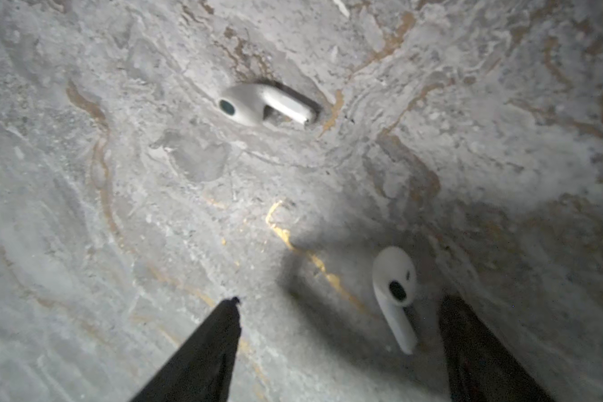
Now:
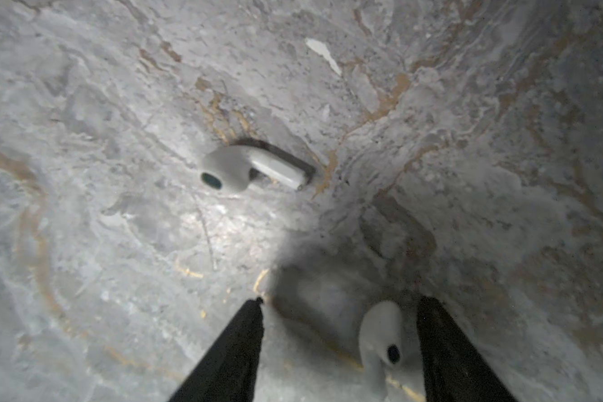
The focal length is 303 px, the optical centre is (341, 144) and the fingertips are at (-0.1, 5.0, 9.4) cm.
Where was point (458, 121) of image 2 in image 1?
[465, 57]
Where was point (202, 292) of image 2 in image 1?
[223, 221]
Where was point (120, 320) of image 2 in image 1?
[159, 241]
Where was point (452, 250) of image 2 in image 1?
[457, 192]
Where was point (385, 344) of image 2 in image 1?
[387, 281]
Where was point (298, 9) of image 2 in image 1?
out of view
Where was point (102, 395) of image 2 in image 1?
[143, 306]
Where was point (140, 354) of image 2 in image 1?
[173, 272]
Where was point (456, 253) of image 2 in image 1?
[462, 195]
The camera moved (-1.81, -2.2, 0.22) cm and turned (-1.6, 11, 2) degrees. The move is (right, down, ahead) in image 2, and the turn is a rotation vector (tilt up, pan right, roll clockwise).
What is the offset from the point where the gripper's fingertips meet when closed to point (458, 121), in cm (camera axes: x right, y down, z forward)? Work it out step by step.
Match in image 1: (465, 57)
Lens distortion: small
With the camera's turn undone = (465, 57) rotated by (1.6, -11, -2) degrees = (399, 50)
Shift in y = 50 − 121 = -71 px
Pixels from centre = 50 − 144 = -94 px
Depth = (focal length × move down − pixels from centre × move ahead) ÷ shift = (303 × (-2.2) − (-94) × 0.22) ÷ (-71) = (-666.6 − (-20.68)) ÷ (-71) = -645.92 ÷ (-71) = 9.1 cm
Right of the camera = (x − centre x) × depth ÷ focal length = (458 − 341) × 9.1 ÷ 303 = 3.5 cm
Down from the camera = (y − centre y) × depth ÷ focal length = (121 − 144) × 9.1 ÷ 303 = -0.7 cm
From the fingertips = (right, down, depth) − fingertips = (3.5, -0.7, 9.1) − (-0.1, 5.0, 9.4) = (3.6, -5.7, -0.3) cm
Between the fingers? no
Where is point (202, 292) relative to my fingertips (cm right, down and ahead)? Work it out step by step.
Match in image 1: (223, 221)
Lens distortion: small
With the camera's turn undone = (223, 221) rotated by (1.6, -11, -2) degrees = (154, 225)
Shift in y = 225 − 292 = -67 px
Pixels from centre = 225 − 144 = 81 px
Depth = (focal length × move down − pixels from centre × move ahead) ÷ shift = (303 × (-2.2) − 81 × 0.22) ÷ (-67) = (-666.6 − 17.82) ÷ (-67) = -684.42 ÷ (-67) = 10.2 cm
Right of the camera ≈ -4.6 cm
Down from the camera ≈ 4.7 cm
From the fingertips = (right, down, depth) − fingertips = (-4.6, 4.7, 10.2) − (-0.1, 5.0, 9.4) = (-4.5, -0.3, 0.8) cm
Between the fingers? maybe
